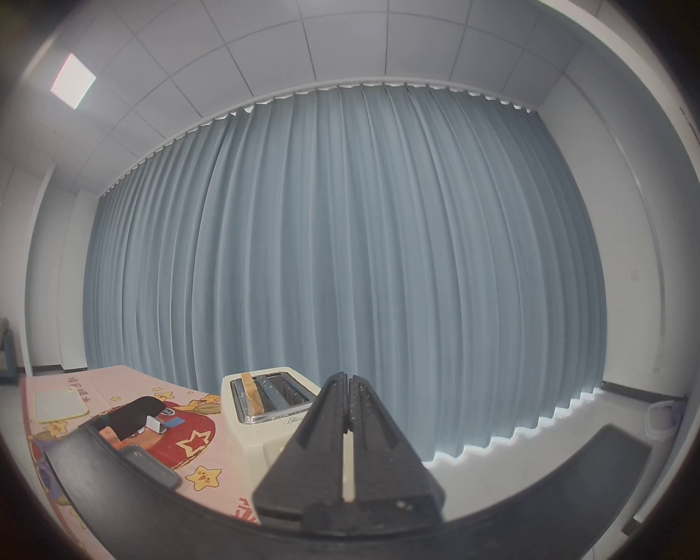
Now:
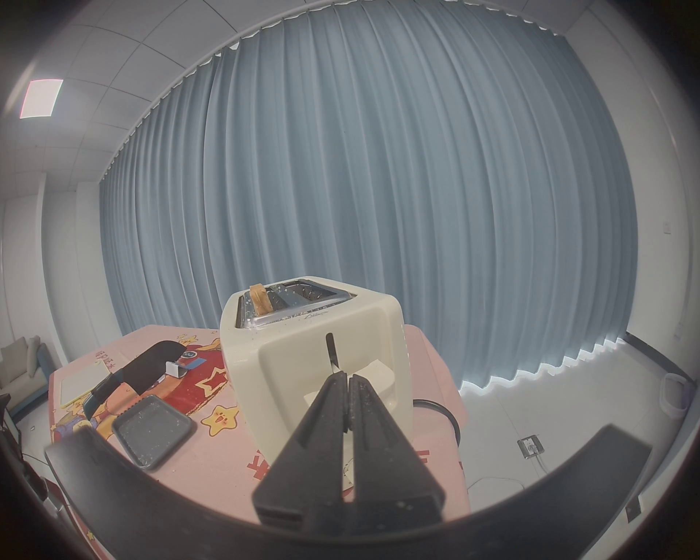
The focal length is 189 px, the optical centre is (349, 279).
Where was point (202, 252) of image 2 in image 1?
[185, 304]
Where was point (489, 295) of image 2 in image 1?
[458, 369]
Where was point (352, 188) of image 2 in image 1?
[333, 268]
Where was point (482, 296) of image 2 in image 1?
[451, 371]
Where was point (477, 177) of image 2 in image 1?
[446, 262]
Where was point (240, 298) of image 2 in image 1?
[231, 382]
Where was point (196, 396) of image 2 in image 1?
[178, 454]
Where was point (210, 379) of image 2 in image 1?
[190, 440]
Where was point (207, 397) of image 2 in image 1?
[188, 457]
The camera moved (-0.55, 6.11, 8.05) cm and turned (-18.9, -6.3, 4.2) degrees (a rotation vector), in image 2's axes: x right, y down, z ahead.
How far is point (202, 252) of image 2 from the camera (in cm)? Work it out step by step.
In image 1: (185, 304)
Lens distortion: too large to triangulate
Depth ≈ 103.0 cm
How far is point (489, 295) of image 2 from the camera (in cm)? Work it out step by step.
In image 1: (458, 369)
Lens distortion: too large to triangulate
Depth ≈ 85.3 cm
